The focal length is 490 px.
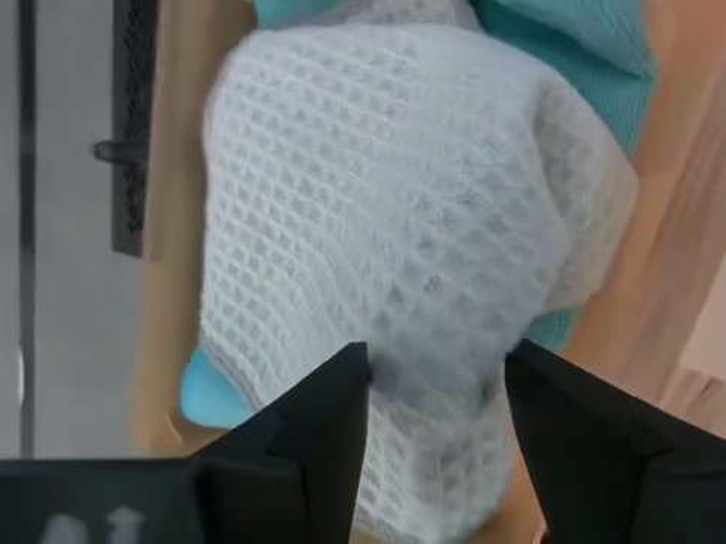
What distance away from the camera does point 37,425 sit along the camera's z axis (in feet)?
6.114

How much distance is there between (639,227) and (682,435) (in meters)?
0.158

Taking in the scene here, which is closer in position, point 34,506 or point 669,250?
point 34,506

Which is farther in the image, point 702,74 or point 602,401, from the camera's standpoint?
point 702,74

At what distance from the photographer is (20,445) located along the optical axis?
6.348ft

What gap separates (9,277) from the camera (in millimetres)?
1723

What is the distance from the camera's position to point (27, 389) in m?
1.830

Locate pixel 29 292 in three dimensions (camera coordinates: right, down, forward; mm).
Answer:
(-1126, 69, 1703)

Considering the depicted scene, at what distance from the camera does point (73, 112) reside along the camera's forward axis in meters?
1.465

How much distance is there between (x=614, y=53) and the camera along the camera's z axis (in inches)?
5.89

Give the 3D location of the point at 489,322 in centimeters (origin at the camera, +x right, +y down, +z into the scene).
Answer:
(2.8, 1.1, 10.5)

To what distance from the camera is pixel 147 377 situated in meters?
0.248

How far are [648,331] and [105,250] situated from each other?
5.255 feet

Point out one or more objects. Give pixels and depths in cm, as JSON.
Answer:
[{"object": "sky blue towel", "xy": [566, 55], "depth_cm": 16.0}]

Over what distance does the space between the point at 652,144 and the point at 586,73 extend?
0.163 ft

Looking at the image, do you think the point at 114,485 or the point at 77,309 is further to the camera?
the point at 77,309

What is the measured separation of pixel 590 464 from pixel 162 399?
0.772 ft

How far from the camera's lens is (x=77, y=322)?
1.643 metres
